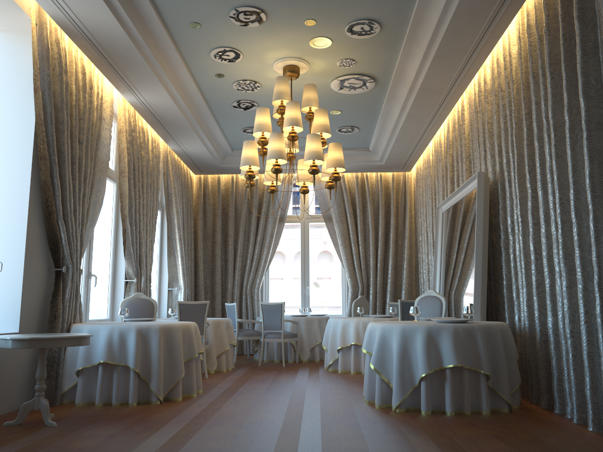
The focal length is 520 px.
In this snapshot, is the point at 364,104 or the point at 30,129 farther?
the point at 364,104

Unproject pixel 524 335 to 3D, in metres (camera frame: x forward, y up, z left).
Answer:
(5.68, -1.19, -2.43)

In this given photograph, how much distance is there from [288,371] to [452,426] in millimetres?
4221

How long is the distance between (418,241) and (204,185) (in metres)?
5.04

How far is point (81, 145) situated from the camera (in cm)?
637

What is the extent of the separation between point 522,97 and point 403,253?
6563mm

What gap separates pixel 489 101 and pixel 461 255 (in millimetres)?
2071

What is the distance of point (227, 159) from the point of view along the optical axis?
445 inches

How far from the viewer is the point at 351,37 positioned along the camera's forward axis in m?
6.50

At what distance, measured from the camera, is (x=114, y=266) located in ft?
27.0

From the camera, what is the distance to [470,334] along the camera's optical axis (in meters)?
5.02

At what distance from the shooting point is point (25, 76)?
5.71 metres

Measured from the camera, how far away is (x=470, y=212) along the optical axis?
6.82m

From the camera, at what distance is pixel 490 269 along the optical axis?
22.0 ft

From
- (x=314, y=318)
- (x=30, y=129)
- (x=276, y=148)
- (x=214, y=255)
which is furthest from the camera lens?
(x=214, y=255)

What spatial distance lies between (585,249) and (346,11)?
359 centimetres

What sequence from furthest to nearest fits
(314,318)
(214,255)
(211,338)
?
1. (214,255)
2. (314,318)
3. (211,338)

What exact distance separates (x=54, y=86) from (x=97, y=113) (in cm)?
102

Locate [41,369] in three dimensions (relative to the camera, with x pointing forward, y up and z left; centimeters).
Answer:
(466, -128, 232)

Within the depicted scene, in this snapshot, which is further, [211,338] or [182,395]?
[211,338]

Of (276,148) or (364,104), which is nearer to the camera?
(276,148)

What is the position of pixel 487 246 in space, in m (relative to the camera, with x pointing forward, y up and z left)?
(6.25, -0.25, -2.23)

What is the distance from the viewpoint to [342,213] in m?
11.8
